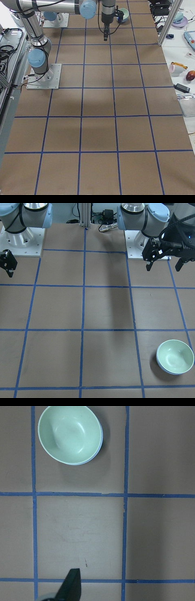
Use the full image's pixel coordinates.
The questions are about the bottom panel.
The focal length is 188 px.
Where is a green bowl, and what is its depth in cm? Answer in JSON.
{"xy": [69, 433], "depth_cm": 47.9}
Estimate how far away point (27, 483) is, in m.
0.497
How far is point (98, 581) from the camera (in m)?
0.523
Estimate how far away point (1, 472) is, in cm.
49.3
